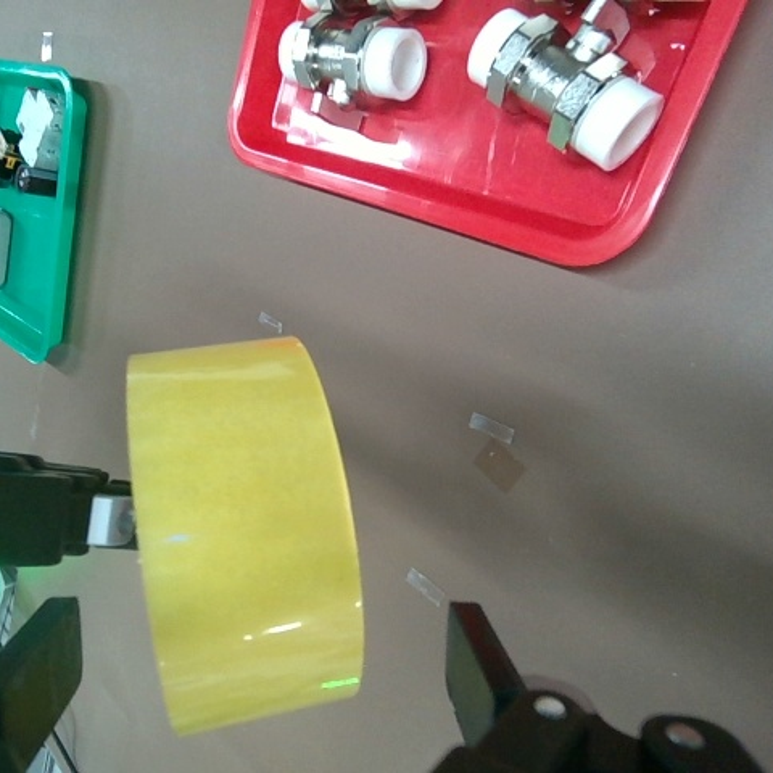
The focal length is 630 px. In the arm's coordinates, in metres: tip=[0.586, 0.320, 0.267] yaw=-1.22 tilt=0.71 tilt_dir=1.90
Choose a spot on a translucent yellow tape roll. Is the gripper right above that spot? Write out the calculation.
Translucent yellow tape roll: pixel (248, 548)
Going straight down, the gripper lands at: (325, 587)
Error right in the image ≈ -0.017 m
Error up in the image ≈ 0.013 m
Image right, in the arm's axes = (cos(yaw), sin(yaw)) = (cos(-1.22), sin(-1.22)) = (0.344, -0.939)
Image up, in the arm's axes = (-sin(yaw), cos(yaw)) = (0.939, 0.344)
Move = error right * image right + error up * image up = -0.017 * (0.344, -0.939) + 0.013 * (0.939, 0.344) = (0.006, 0.020) m
Goal = tip + move = (0.586, 0.320) + (0.006, 0.020) = (0.592, 0.340) m
Distance to move = sqrt(0.006^2 + 0.020^2) = 0.021 m
Lined up (within 0.02 m)? 0.021 >= 0.02, so no
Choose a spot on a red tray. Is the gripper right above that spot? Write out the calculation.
Red tray: pixel (445, 160)
Going straight down, the gripper lands at: (325, 587)
Error right in the image ≈ -0.096 m (as if seen from straight overhead; perspective puts the point's pixel right of the landing spot)
Error up in the image ≈ 0.184 m
Image right, in the arm's axes = (cos(yaw), sin(yaw)) = (cos(-1.22), sin(-1.22)) = (0.344, -0.939)
Image up, in the arm's axes = (-sin(yaw), cos(yaw)) = (0.939, 0.344)
Move = error right * image right + error up * image up = -0.096 * (0.344, -0.939) + 0.184 * (0.939, 0.344) = (0.140, 0.153) m
Goal = tip + move = (0.586, 0.320) + (0.140, 0.153) = (0.726, 0.473) m
Distance to move = sqrt(0.140^2 + 0.153^2) = 0.207 m
Lined up (within 0.02 m)? 0.207 >= 0.02, so no
